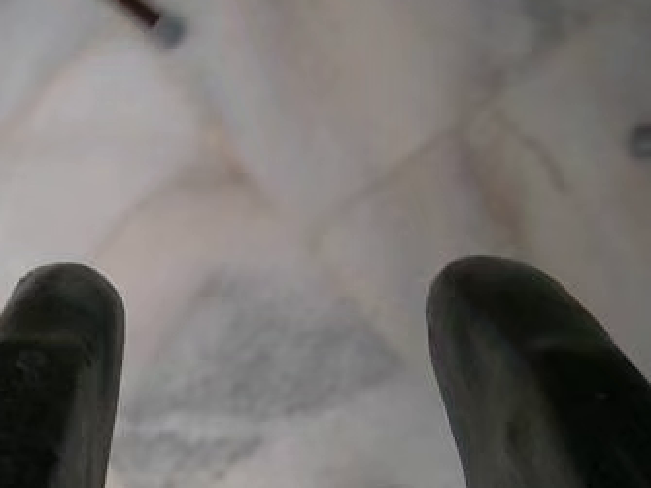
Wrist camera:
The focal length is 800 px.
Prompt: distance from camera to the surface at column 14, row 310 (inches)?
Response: 3.2 inches

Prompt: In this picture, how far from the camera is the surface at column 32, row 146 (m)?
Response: 0.684 metres

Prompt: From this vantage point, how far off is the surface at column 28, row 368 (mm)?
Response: 66 millimetres

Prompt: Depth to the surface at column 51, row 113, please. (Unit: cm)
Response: 69.1 centimetres

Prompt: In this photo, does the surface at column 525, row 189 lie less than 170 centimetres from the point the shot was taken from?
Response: yes

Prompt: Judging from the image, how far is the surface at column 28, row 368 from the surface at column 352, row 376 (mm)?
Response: 592 millimetres

